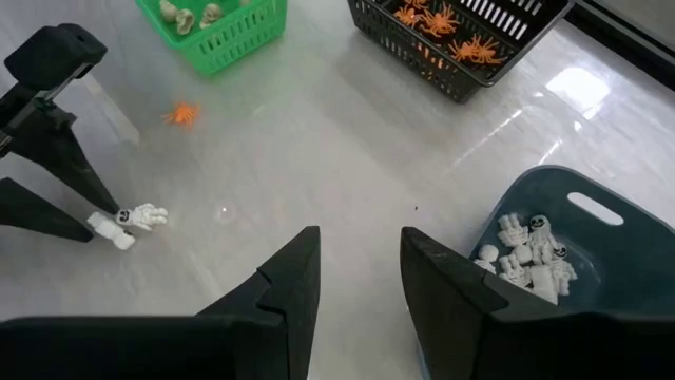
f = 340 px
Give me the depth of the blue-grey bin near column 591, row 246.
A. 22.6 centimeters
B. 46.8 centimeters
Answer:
A.
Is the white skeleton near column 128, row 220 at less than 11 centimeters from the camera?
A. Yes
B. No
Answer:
B.
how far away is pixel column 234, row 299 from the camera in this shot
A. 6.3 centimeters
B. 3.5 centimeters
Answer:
A.
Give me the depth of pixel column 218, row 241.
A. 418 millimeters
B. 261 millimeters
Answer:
B.
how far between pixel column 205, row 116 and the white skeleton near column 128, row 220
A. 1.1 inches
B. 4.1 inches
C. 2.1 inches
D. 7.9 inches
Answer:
B.
